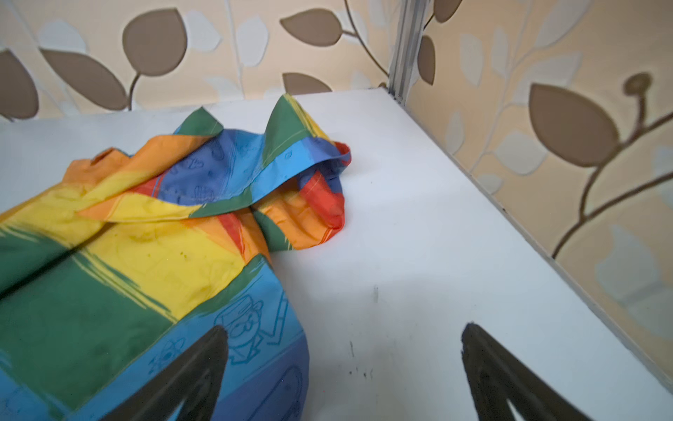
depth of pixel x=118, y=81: 391 millimetres
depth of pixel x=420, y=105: 433 millimetres
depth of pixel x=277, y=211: 219 millimetres
